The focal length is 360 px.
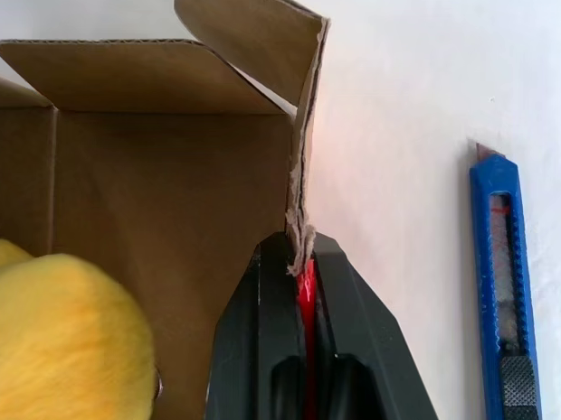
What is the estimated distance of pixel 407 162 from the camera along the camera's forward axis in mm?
120

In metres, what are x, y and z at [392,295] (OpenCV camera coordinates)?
(0.037, 0.028, 0.118)

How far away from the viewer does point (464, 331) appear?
115 mm

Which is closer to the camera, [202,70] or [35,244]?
[202,70]

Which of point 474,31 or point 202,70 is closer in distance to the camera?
point 202,70

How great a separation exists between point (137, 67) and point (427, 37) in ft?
0.31

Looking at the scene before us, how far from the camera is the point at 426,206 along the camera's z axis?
119 millimetres

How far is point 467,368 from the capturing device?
11.4 cm

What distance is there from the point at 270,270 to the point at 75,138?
11.4 cm

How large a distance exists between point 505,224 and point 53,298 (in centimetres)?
12.7

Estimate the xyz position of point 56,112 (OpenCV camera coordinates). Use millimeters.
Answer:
(-91, -40, 143)

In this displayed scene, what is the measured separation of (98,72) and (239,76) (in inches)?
1.76

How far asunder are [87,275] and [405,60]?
0.12m

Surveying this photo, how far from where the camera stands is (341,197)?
4.77 inches

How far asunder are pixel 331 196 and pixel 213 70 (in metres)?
0.06

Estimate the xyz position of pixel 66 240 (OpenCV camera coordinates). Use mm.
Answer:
(-82, 12, 134)

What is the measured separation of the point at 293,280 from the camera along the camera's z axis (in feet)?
0.22

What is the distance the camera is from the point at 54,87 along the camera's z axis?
121 mm

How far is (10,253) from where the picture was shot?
102 millimetres

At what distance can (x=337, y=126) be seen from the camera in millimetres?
122
